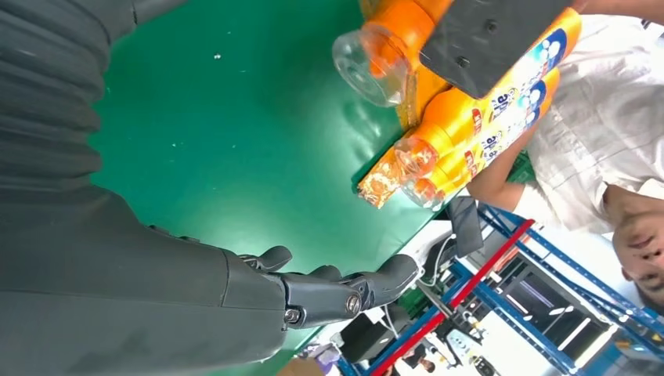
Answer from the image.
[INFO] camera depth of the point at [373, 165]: 523 millimeters
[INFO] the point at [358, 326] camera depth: 1004 millimeters
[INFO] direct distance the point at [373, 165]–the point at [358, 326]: 652 millimeters
